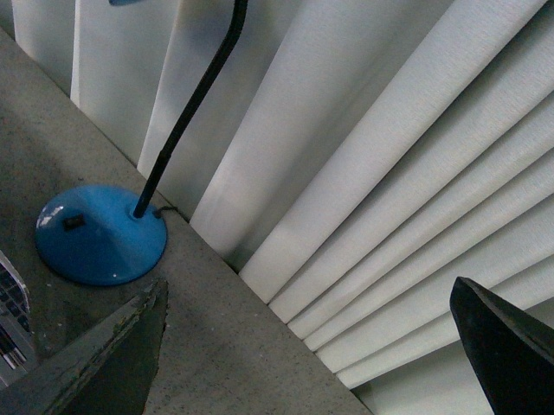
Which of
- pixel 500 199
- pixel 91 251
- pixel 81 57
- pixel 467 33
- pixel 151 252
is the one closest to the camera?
pixel 467 33

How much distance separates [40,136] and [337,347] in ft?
1.574

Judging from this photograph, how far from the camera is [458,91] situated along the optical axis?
228mm

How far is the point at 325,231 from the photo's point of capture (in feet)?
1.132

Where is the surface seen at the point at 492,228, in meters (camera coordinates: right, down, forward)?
(0.161, 0.013, 0.256)

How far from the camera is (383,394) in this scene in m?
0.445

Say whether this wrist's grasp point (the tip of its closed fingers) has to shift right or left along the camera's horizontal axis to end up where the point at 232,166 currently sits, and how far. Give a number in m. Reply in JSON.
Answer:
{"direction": "left", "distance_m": 0.058}

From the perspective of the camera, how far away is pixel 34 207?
39.5 centimetres

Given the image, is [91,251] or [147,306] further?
[91,251]

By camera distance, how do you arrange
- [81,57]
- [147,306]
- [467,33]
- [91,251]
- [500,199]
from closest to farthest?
1. [147,306]
2. [467,33]
3. [500,199]
4. [91,251]
5. [81,57]

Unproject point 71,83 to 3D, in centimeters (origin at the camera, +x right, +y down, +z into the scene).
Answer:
(-32.2, -20.1, 53.4)

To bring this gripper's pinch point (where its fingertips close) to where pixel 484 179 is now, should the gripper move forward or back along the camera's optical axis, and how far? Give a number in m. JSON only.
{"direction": "forward", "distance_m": 0.140}

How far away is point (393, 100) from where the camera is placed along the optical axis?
260mm

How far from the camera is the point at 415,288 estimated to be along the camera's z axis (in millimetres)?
324

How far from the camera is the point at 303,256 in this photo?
38.1 centimetres

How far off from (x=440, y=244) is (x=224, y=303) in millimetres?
267

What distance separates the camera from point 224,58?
0.275m

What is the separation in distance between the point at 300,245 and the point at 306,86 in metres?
0.166

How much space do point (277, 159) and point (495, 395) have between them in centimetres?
30.1

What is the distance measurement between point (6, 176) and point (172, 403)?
0.324 metres

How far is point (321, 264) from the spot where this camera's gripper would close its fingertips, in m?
0.277

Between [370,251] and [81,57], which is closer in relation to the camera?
[370,251]

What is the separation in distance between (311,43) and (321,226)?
0.167 meters

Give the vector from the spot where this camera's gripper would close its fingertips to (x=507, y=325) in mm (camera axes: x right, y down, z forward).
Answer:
(44, 3, -23)

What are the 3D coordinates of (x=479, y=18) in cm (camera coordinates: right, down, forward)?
(12.1, -11.6, 20.5)

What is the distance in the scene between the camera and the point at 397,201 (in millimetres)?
285

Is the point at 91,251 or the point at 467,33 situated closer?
the point at 467,33
